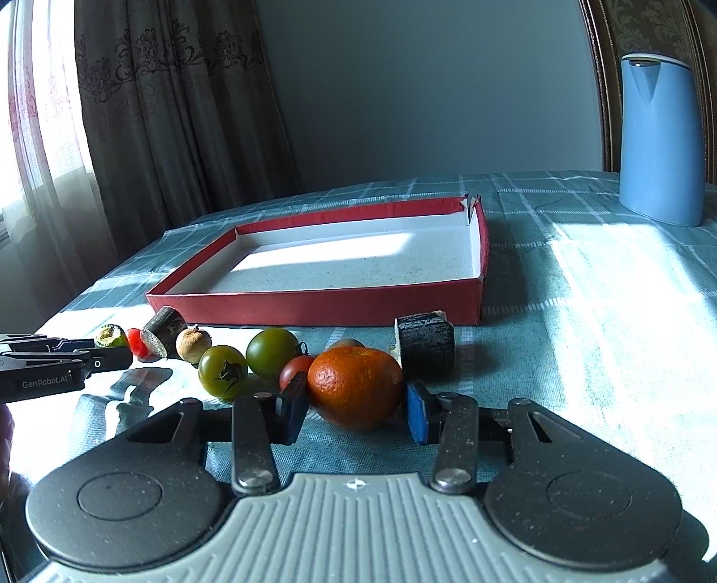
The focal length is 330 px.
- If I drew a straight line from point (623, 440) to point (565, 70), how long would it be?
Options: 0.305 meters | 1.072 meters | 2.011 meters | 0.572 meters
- 1.072 meters
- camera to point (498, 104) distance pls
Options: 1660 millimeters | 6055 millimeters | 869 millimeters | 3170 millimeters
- 869 millimeters
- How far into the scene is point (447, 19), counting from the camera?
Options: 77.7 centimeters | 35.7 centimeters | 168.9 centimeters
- 77.7 centimeters
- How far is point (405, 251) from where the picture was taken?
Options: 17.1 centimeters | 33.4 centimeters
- 33.4 centimeters
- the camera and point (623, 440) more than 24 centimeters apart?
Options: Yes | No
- No
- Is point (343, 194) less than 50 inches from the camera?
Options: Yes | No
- Yes
